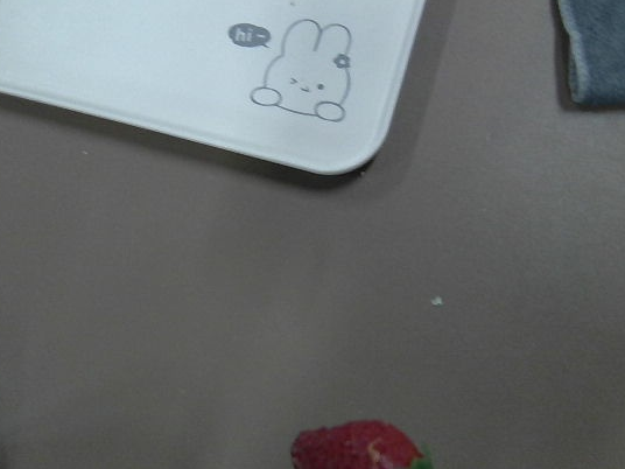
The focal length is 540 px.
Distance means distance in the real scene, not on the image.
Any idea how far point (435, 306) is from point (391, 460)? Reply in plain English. Estimated: 6.7 inches.
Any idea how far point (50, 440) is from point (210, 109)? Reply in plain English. Estimated: 8.4 inches.
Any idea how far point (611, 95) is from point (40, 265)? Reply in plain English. Estimated: 13.7 inches.
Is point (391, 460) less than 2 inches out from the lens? Nope
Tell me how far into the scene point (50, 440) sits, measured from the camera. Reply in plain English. That's 12.2 inches.
